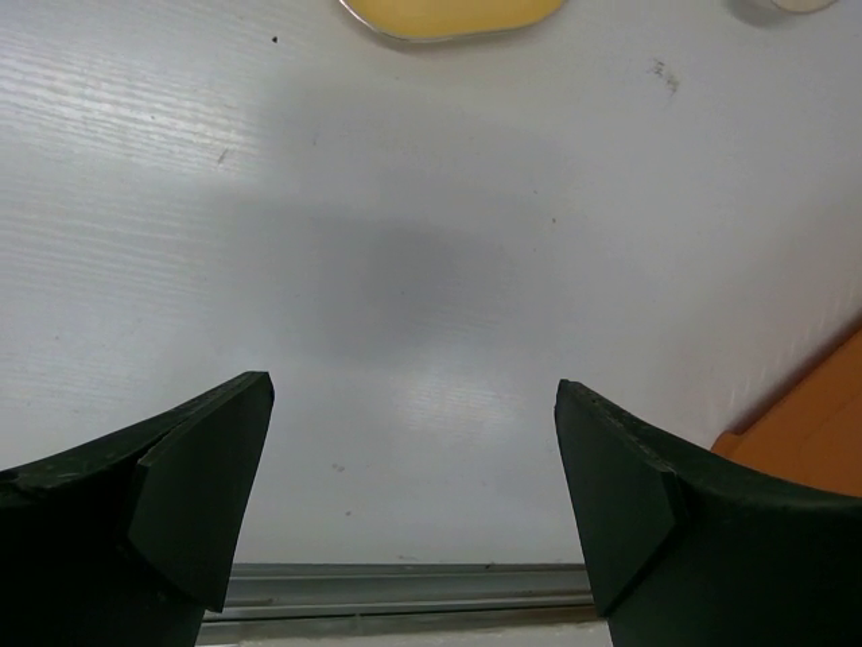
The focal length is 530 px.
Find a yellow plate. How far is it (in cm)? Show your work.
Position in the image: (420, 20)
Edge pixels: (360, 20), (540, 20)
Size in the image = 540 − 360 = 180 px
Real size ≈ 9.6 cm
Distance from the camera = focal length × real size / size in the image = 530 × 9.6 / 180 = 28.3 cm
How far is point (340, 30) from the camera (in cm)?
28.0
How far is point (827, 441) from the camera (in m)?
0.39
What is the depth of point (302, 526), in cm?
37.6
